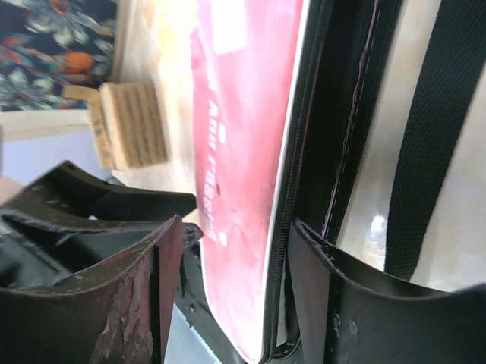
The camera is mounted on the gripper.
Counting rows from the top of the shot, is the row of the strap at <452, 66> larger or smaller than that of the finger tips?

smaller

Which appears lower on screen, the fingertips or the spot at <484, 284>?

the spot at <484, 284>

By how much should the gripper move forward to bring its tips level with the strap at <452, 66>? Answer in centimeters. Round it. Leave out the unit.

2

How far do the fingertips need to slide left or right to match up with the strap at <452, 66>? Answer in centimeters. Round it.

8 to the right

